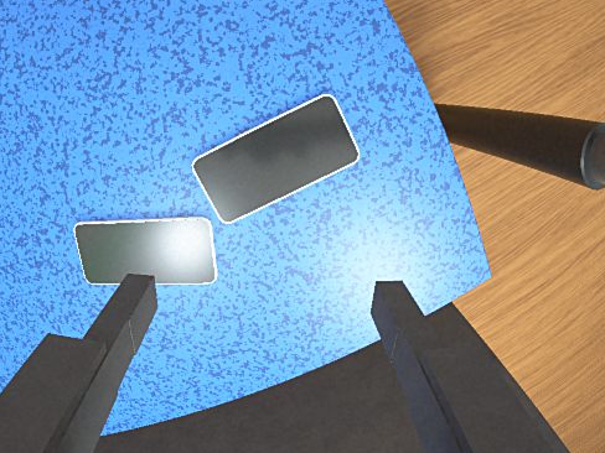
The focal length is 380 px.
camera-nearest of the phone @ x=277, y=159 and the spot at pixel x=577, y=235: The phone @ x=277, y=159
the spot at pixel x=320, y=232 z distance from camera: 40.1 cm
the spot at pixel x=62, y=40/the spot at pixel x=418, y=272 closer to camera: The spot at pixel x=62, y=40
